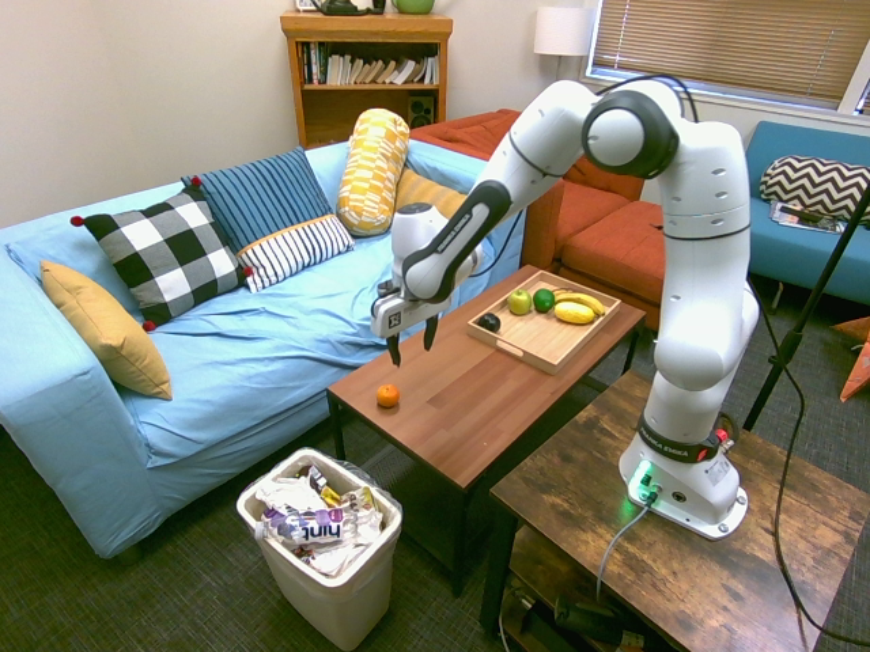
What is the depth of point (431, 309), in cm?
114.4
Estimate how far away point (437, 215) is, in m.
1.00
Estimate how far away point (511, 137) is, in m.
0.82
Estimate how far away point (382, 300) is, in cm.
105.3
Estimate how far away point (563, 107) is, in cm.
74.5
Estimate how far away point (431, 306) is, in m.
1.14
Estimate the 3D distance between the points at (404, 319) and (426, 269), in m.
0.22
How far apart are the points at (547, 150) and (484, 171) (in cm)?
10.3
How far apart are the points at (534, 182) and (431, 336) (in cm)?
47.8
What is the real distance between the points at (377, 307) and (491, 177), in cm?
35.9
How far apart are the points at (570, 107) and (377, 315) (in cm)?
52.1
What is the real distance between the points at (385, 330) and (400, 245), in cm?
17.6
